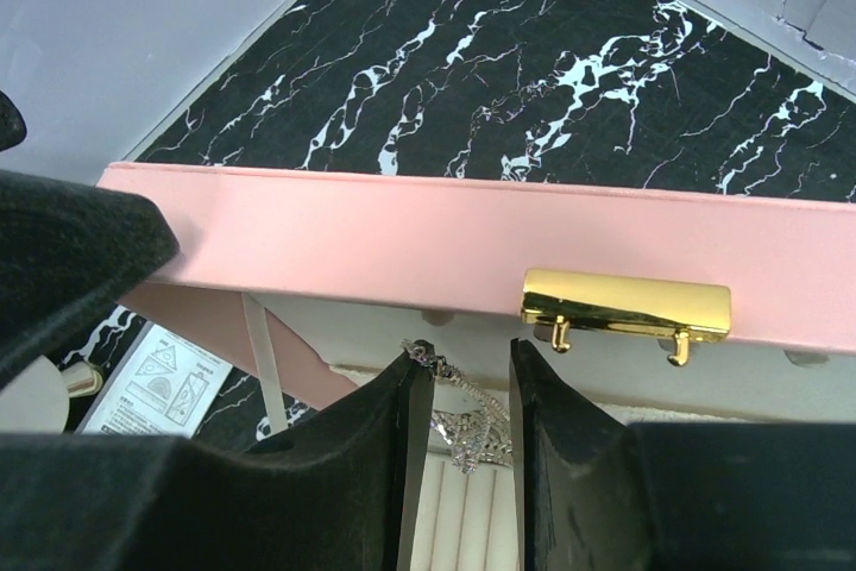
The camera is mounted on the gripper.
Q1. Listing the white paper tag at 163,387 and the gold clasp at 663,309 by position from left to right, someone accidentally reversed the order. Which ended up first, the white paper tag at 163,387 or the gold clasp?
A1. The gold clasp.

Q2. If the robot pushed the white paper tag at 163,387 sideways toward the gold clasp, would it push to the right or left, as seen by the camera?
A2. Right.

Q3. Suppose the gold clasp and the white paper tag at 163,387 were shifted, keeping their distances from the camera, so it looked straight through both. Which would be in front, the gold clasp or the white paper tag at 163,387?
A3. The gold clasp.

Q4. If the gold clasp and the white paper tag at 163,387 were towed in a line straight toward the camera, would the white paper tag at 163,387 be in front?
A4. No.

